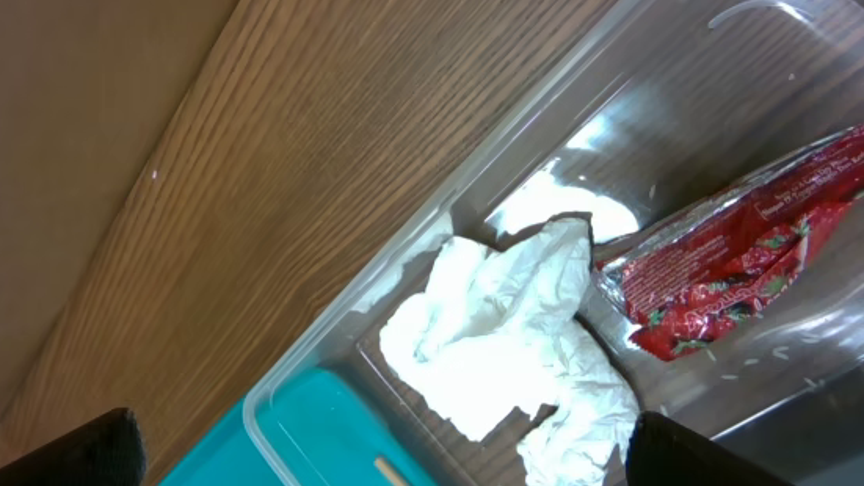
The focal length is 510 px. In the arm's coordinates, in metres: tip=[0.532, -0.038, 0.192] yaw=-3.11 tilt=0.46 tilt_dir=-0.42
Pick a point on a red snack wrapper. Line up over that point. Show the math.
Red snack wrapper: pixel (720, 259)
Spot straight below the gripper: (530, 244)
Gap right in the picture ≈ 0.079 m
Gap up in the picture ≈ 0.004 m
Picture right, in the arm's axes = (cos(yaw), sin(yaw)) = (cos(-3.11), sin(-3.11)) = (-1.000, -0.032)
Picture up, in the arm's axes = (-sin(yaw), cos(yaw)) = (0.032, -1.000)
Move = gap right × picture right + gap up × picture up = 0.079 × (-1.000, -0.032) + 0.004 × (0.032, -1.000) = (-0.079, -0.007) m
Goal = tip + move = (0.532, -0.038) + (-0.079, -0.007) = (0.453, -0.045) m
Distance to move = √((-0.079)² + (-0.007)²) = 0.079 m
Lined up already (within 0.02 m)? 0.079 ≥ 0.02, so no
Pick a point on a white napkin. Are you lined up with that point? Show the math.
White napkin: pixel (486, 345)
Spot straight below the gripper: (530, 244)
Gap right in the picture ≈ -0.017 m
Gap up in the picture ≈ -0.052 m
Picture right, in the arm's axes = (cos(yaw), sin(yaw)) = (cos(-3.11), sin(-3.11)) = (-1.000, -0.032)
Picture up, in the arm's axes = (-sin(yaw), cos(yaw)) = (0.032, -1.000)
Move = gap right × picture right + gap up × picture up = -0.017 × (-1.000, -0.032) + (-0.052) × (0.032, -1.000) = (0.015, 0.053) m
Goal = tip + move = (0.532, -0.038) + (0.015, 0.053) = (0.547, 0.015) m
Distance to move = √(0.015² + 0.053²) = 0.055 m
Lined up (within 0.02 m)? 0.055 ≥ 0.02, so no
